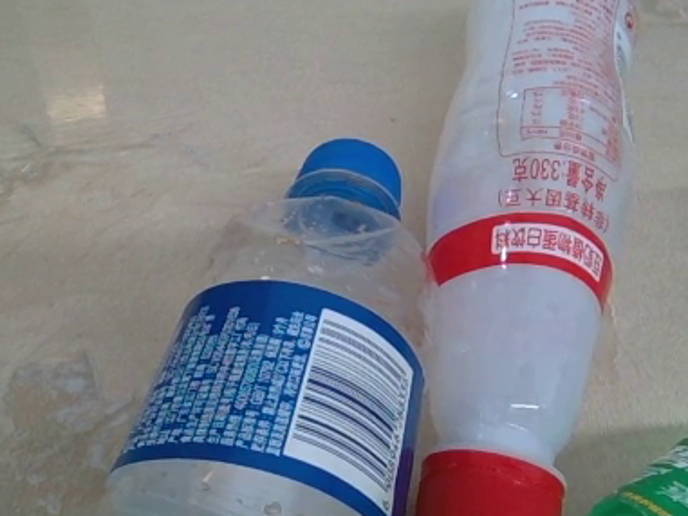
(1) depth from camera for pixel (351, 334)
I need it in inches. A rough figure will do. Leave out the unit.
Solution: 5
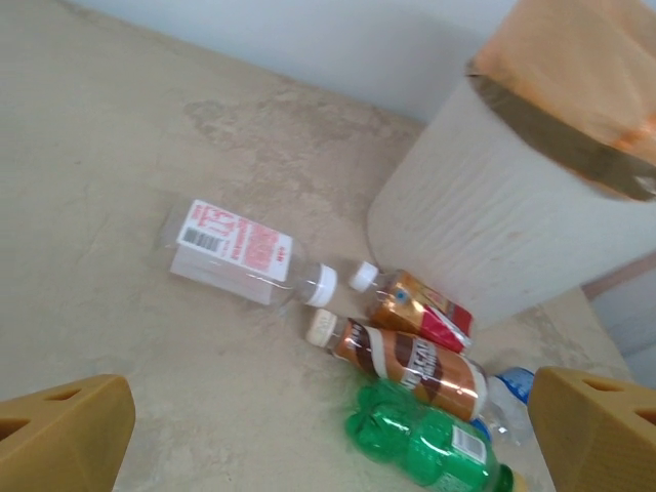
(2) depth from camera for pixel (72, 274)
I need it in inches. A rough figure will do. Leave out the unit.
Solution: 12
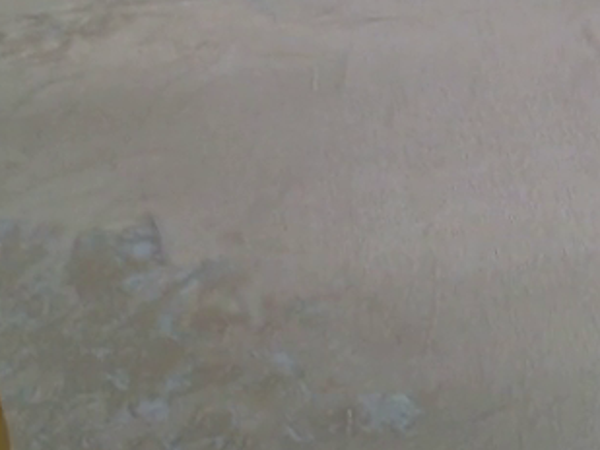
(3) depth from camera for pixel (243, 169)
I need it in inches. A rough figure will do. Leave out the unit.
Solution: 9
